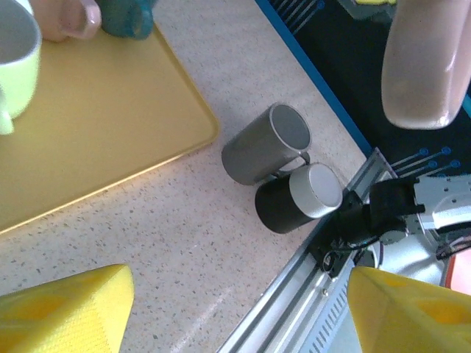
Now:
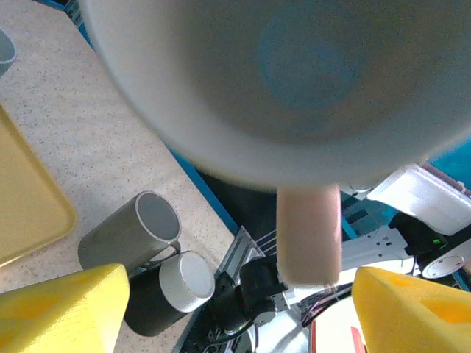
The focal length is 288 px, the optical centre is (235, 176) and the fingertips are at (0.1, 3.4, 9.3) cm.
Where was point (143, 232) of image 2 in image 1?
[276, 140]
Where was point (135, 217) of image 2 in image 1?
[269, 126]
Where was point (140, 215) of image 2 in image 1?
[273, 124]
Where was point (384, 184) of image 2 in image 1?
out of view
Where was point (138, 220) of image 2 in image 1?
[272, 129]
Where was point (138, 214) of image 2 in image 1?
[272, 123]
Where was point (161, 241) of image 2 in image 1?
[292, 150]
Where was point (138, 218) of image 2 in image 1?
[272, 127]
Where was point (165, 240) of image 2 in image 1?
[296, 149]
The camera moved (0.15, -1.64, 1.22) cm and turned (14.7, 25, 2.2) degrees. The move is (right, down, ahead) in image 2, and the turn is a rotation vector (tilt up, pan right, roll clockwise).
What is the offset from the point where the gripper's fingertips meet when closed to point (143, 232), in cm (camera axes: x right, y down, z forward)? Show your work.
In image 1: (276, 140)
Lens distortion: small
Corrected for the turn = (276, 140) rotated by (-14.7, -25, -2.2) degrees = (147, 216)
Disparity in y = 216 - 232 = -16 px
Pixels from centre = 216 - 176 = 40 px
Depth = (focal length · move down - pixels from centre · move ahead) / disparity = (288 · (-1.64) - 40 · 1.22) / (-16) = (-472.32 - 48.8) / (-16) = -521.12 / (-16) = 32.6 cm
Right of the camera ≈ -10.4 cm
Down from the camera ≈ 6.5 cm
From the fingertips = (right, down, depth) - fingertips = (-10.4, 6.5, 32.6) - (0.1, 3.4, 9.3) = (-10.5, 3.1, 23.3) cm
Between the fingers? no
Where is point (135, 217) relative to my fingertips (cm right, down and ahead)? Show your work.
In image 1: (269, 126)
Lens distortion: small
Corrected for the turn = (269, 126) rotated by (-14.7, -25, -2.2) degrees = (139, 202)
Disparity in y = 202 - 217 = -15 px
Pixels from centre = 202 - 176 = 26 px
Depth = (focal length · move down - pixels from centre · move ahead) / disparity = (288 · (-1.64) - 26 · 1.22) / (-15) = (-472.32 - 31.72) / (-15) = -504.04 / (-15) = 33.6 cm
Right of the camera = (x - centre x) · depth / focal length = (135 - 235) · 33.6 / 288 = -11.7 cm
Down from the camera = (y - centre y) · depth / focal length = (217 - 176) · 33.6 / 288 = 4.8 cm
From the fingertips = (right, down, depth) - fingertips = (-11.7, 4.8, 33.6) - (0.1, 3.4, 9.3) = (-11.8, 1.4, 24.3) cm
Between the fingers? no
